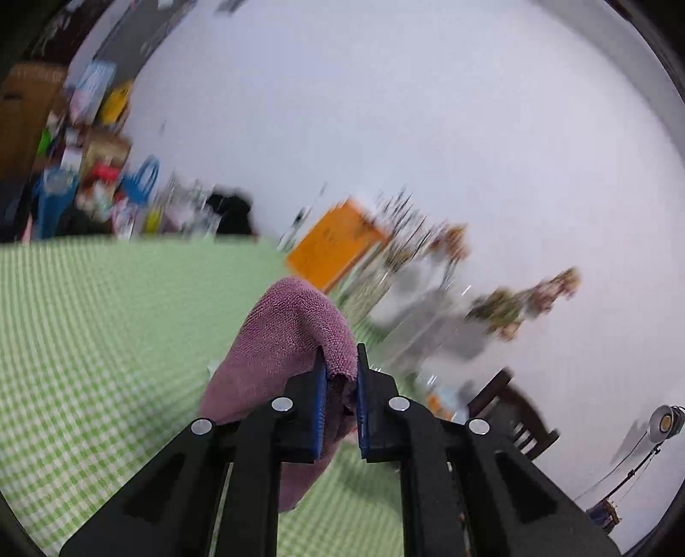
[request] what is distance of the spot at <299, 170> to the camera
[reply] About 87 cm.
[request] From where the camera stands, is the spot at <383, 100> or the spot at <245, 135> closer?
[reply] The spot at <383, 100>.
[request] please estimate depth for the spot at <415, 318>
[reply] About 55 cm.
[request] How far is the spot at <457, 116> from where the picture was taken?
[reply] About 68 cm.
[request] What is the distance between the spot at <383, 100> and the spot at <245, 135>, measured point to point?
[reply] About 58 cm.
